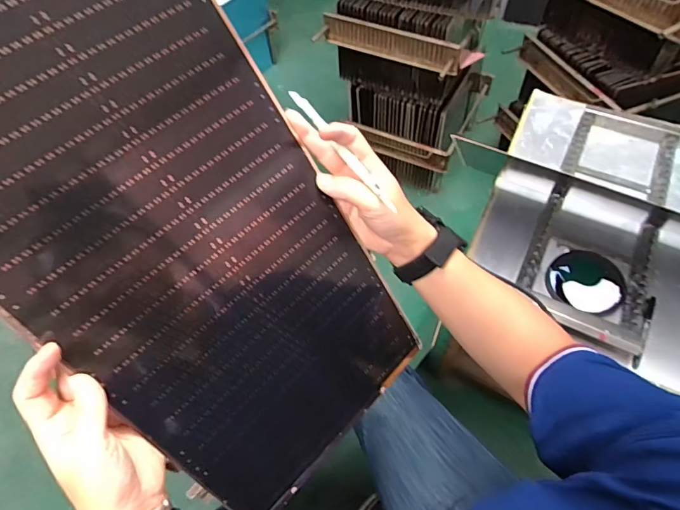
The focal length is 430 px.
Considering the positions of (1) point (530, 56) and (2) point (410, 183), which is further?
(2) point (410, 183)

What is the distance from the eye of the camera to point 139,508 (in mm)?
311

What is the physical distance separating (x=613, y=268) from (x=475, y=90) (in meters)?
1.10

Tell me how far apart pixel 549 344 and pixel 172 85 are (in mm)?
406

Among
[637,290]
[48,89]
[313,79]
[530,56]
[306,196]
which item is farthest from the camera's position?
[313,79]

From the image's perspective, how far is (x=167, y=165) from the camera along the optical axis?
318 mm

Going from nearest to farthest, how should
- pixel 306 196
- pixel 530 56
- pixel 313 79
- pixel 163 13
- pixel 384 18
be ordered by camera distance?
pixel 163 13, pixel 306 196, pixel 384 18, pixel 530 56, pixel 313 79

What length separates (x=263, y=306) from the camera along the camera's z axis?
1.231 ft

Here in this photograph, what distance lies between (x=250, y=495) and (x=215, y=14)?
406 millimetres

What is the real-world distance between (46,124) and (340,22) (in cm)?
117.7

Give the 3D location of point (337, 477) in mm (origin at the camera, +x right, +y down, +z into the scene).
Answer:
(-7, 545, 1056)

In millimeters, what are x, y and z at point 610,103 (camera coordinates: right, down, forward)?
(703, -393, 1122)

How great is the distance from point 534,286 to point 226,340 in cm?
60.2

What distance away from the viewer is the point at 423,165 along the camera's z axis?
59.41 inches

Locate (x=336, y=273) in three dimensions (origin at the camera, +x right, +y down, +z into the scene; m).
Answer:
(-0.003, 0.017, 0.414)

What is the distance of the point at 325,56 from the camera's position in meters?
2.05

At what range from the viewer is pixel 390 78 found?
4.412 ft

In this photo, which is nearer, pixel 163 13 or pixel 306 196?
pixel 163 13

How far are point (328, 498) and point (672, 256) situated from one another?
903mm

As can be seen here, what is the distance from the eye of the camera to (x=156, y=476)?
1.075 feet

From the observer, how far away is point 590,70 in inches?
45.36

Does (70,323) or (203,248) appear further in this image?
(203,248)

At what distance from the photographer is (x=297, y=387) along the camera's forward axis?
1.331ft
